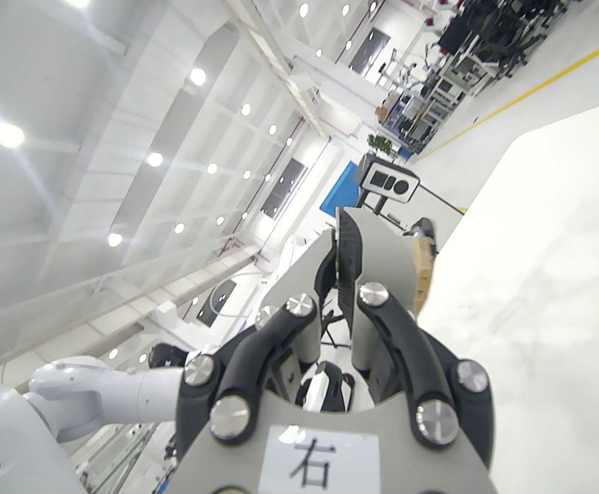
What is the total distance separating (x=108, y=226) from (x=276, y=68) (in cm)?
372.1

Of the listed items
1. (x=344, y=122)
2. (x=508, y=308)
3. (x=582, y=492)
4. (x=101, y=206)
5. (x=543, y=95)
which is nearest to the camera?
(x=582, y=492)

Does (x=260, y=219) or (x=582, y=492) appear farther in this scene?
(x=260, y=219)

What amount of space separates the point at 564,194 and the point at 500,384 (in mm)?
248

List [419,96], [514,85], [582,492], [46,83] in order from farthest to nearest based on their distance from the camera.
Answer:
1. [419,96]
2. [514,85]
3. [46,83]
4. [582,492]

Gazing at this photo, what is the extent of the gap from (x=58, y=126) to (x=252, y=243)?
426.9 centimetres

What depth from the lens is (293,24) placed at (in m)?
4.35

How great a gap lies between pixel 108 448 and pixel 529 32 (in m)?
9.31

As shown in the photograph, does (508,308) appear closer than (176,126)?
Yes

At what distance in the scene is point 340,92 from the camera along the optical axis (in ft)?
16.23

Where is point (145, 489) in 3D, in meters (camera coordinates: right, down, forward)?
(-2.628, 4.124, 4.825)

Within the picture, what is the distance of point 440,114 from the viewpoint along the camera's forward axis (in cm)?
521.3

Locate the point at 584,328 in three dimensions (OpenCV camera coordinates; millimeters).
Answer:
(243, 71, 214)

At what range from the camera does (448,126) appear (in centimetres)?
507.2

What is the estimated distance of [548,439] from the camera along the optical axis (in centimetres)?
19.7

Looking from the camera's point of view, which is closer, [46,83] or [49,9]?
[49,9]

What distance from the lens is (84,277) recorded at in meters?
4.36

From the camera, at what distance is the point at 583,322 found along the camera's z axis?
217 mm

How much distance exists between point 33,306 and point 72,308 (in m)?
0.62

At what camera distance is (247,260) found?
21.987ft

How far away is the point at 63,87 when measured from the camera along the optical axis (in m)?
2.70

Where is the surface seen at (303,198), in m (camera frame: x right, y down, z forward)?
(0.088, -1.158, 6.434)

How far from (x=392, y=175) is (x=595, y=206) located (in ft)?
0.72
